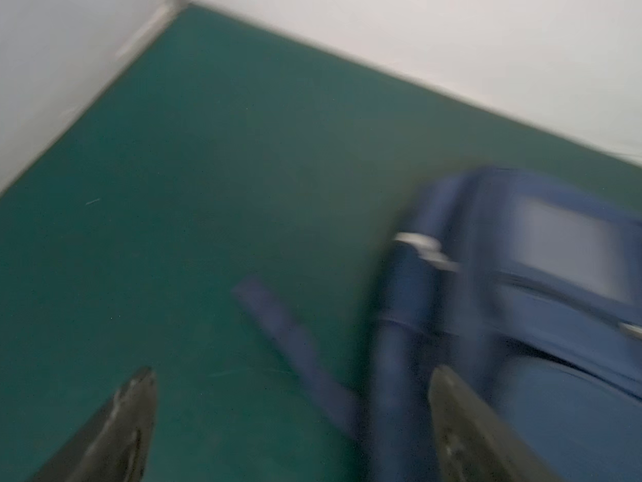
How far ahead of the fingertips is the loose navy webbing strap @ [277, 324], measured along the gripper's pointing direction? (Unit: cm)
~15.0 centimetres.
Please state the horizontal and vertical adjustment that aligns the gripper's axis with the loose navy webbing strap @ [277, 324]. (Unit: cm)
Left: 1.3 centimetres, down: 13.0 centimetres.
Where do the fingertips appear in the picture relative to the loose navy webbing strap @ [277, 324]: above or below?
Below.
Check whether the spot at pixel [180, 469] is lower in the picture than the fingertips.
Yes.
